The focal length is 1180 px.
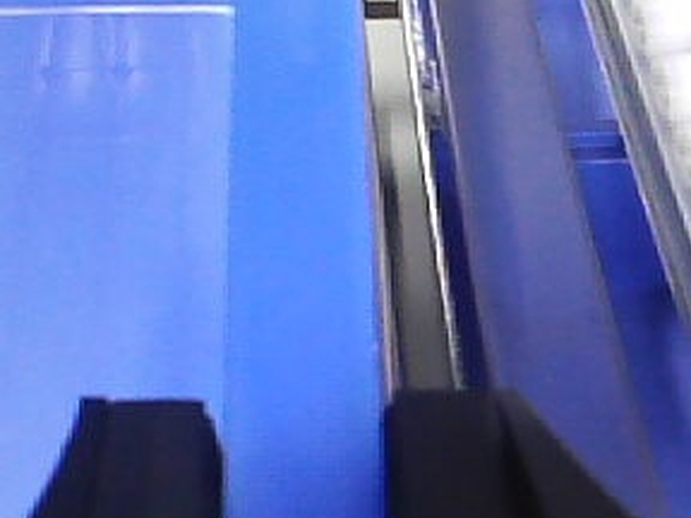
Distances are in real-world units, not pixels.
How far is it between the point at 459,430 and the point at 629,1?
1.390 feet

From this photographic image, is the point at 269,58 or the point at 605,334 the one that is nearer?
the point at 269,58

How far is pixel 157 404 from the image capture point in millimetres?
106

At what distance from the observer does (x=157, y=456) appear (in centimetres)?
9.9

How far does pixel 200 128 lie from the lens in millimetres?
324

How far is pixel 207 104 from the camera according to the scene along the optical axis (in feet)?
1.081

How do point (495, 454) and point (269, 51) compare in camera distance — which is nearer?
point (495, 454)

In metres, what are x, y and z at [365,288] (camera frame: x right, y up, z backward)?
(0.002, -0.003, -0.130)

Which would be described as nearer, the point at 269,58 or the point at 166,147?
the point at 269,58

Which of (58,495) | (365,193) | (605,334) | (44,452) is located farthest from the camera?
(605,334)

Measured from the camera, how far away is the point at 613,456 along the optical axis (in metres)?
0.306

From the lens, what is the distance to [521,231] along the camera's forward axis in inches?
14.05

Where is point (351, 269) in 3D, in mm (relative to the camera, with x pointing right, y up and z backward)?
(1, -1, -133)

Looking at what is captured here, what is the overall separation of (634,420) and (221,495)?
0.227 metres

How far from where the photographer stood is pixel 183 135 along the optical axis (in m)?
0.321

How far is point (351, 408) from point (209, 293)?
0.187 m

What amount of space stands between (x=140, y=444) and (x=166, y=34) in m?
0.252

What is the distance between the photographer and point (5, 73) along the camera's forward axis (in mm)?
323

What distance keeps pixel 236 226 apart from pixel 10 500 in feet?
0.502

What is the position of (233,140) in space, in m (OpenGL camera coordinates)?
(-0.014, 0.015, -0.148)

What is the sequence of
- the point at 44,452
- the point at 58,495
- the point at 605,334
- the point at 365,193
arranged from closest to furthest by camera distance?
the point at 58,495 → the point at 365,193 → the point at 44,452 → the point at 605,334

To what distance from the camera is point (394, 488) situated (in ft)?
0.331

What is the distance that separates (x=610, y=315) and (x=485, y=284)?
0.035 metres
